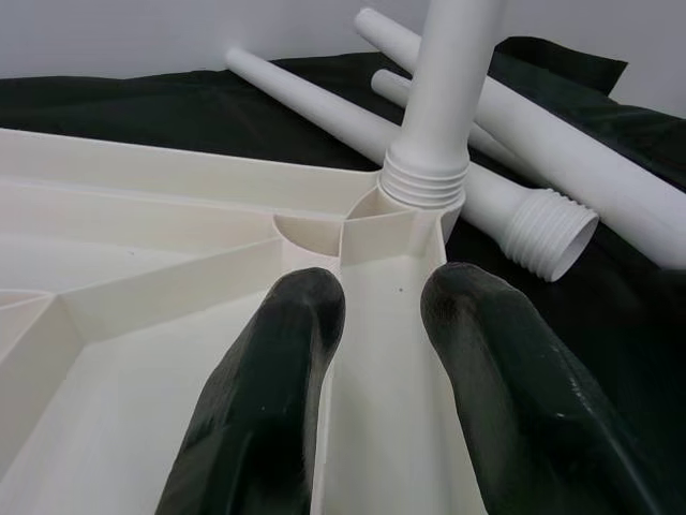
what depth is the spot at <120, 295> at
7.4 in
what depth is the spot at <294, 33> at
18.6 in
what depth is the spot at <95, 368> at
7.3 in
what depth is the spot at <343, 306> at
3.8 in
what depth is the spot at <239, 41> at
17.5 in
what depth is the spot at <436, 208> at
9.8 in
